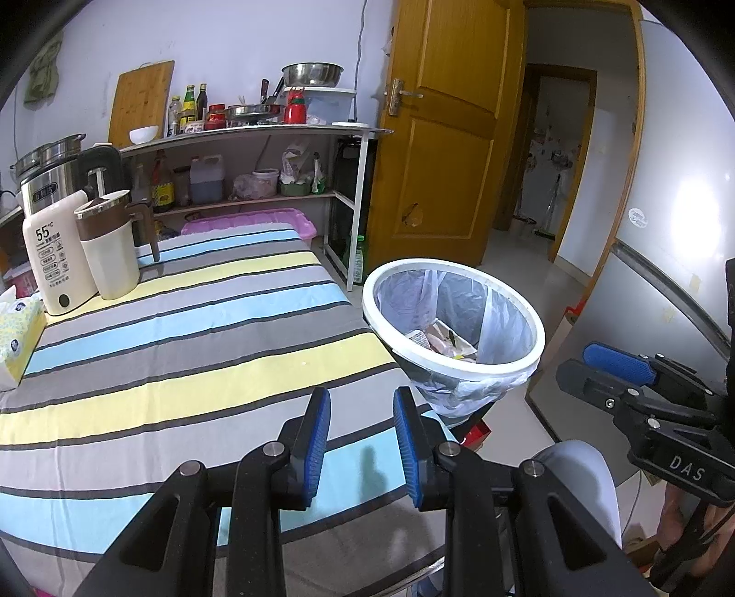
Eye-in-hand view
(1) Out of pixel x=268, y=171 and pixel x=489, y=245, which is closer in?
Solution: Should be pixel x=268, y=171.
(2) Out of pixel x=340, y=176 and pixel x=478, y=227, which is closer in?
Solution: Should be pixel x=340, y=176.
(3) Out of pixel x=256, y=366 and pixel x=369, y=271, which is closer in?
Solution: Should be pixel x=256, y=366.
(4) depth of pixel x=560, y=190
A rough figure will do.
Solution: The camera is 2.8 m from pixel x=560, y=190.
